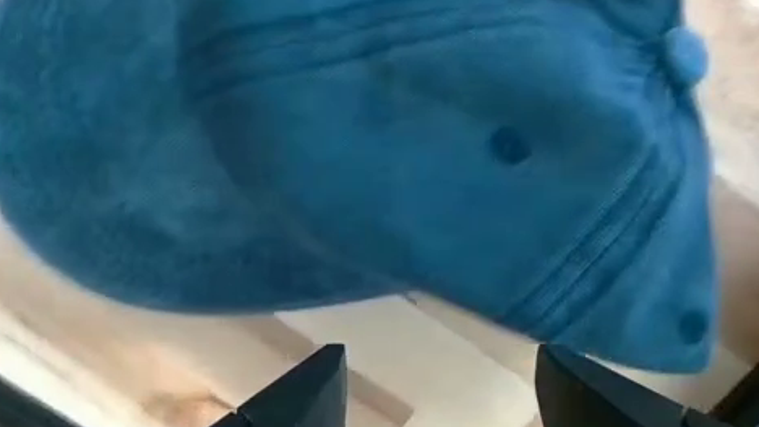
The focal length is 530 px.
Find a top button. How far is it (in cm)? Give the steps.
Pixel: (685, 52)
Edge pixels: (672, 30), (698, 81)
Apparent span = √((698 - 672)² + (81 - 30)²) = 57 px
Physical span ≈ 1.6 cm
Distance from the camera = focal length × physical span / apparent span = 530 × 1.6 / 57 = 14.9 cm
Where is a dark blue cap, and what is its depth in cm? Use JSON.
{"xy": [270, 145], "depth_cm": 12.4}
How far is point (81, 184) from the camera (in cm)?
14.8
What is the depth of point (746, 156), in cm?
17.2
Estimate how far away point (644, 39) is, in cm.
14.8
